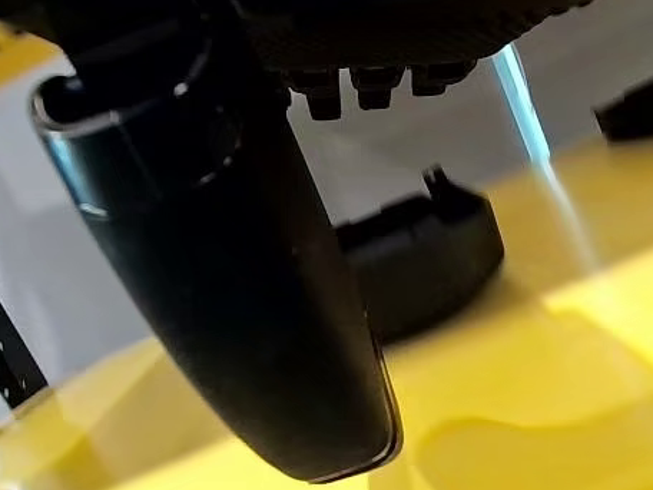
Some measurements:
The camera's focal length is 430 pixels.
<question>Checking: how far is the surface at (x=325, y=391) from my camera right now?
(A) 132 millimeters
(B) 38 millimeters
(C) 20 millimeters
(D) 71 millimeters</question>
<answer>D</answer>
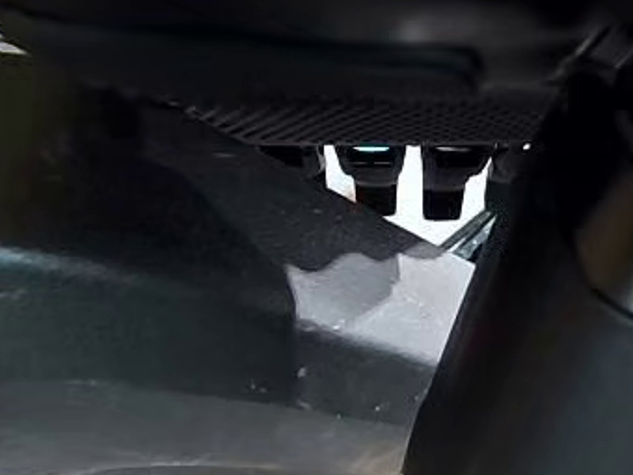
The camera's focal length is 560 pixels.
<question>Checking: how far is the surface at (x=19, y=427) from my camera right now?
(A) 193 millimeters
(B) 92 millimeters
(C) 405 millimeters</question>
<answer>B</answer>
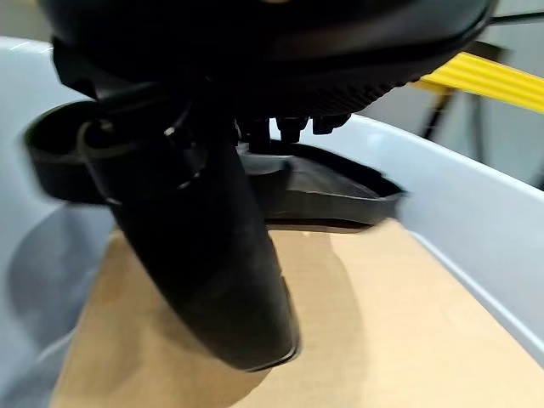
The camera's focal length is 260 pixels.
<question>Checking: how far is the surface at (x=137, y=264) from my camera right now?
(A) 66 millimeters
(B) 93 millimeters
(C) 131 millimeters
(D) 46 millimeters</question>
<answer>C</answer>
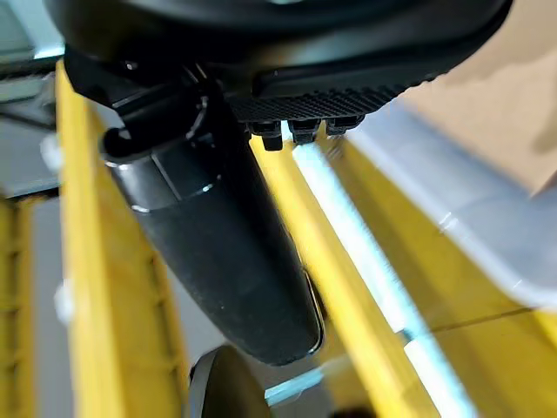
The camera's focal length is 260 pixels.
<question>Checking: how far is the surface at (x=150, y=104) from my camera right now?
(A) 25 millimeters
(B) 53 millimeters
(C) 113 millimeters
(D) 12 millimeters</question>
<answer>B</answer>
